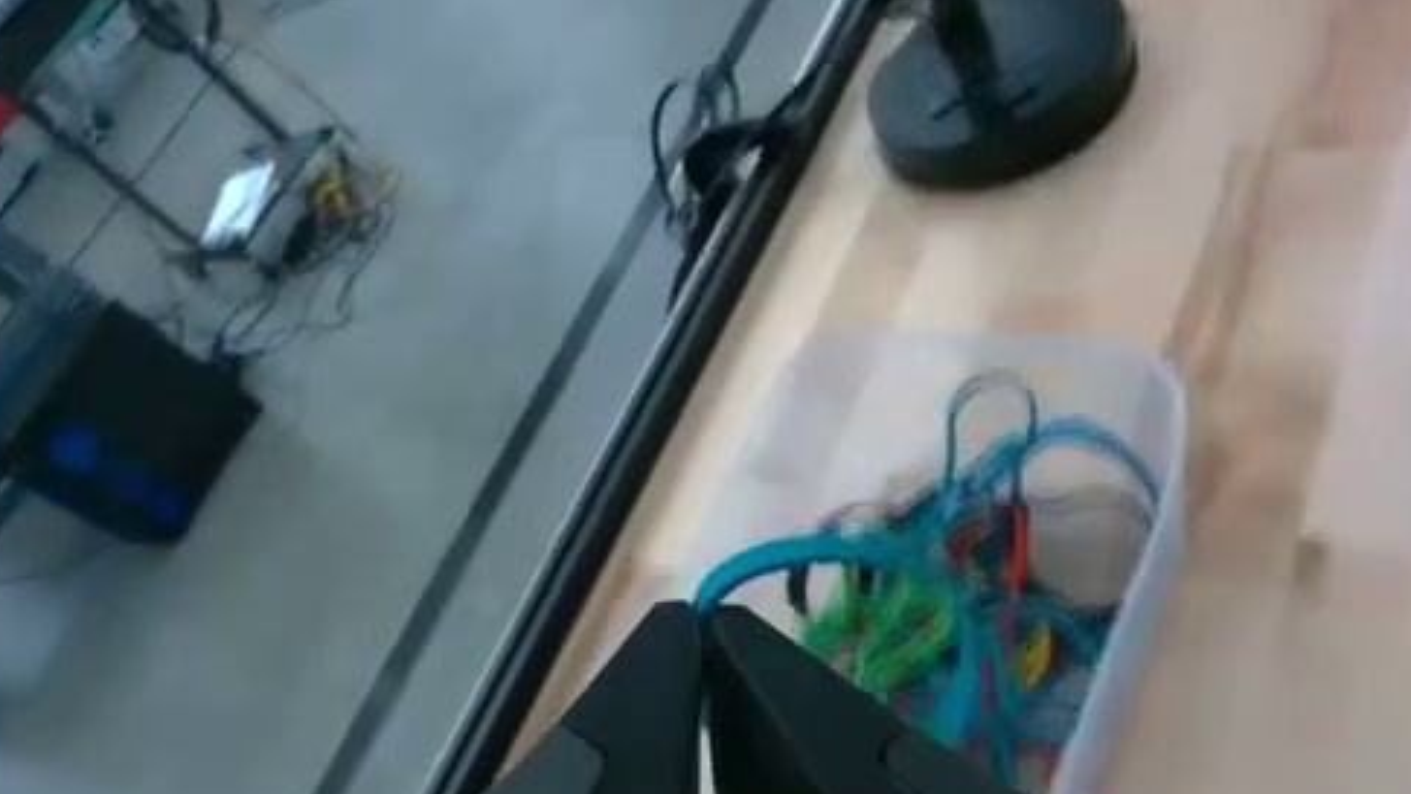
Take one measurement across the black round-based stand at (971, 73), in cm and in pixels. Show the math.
Real size ≈ 12.4 cm
Opposite edges: (887, 59), (1125, 101)
Apparent size = √((1125 − 887)² + (101 − 59)²) = 242 px
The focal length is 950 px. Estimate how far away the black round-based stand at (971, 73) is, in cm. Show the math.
Depth = focal length × real size / apparent size = 950 × 12.4 / 242 = 48.7 cm
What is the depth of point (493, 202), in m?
2.566
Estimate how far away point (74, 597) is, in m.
2.733
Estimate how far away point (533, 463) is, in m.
1.922
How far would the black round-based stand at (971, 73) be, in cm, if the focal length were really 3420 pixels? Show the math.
Depth = focal length × real size / apparent size = 3420 × 12.4 / 242 = 175.2 cm
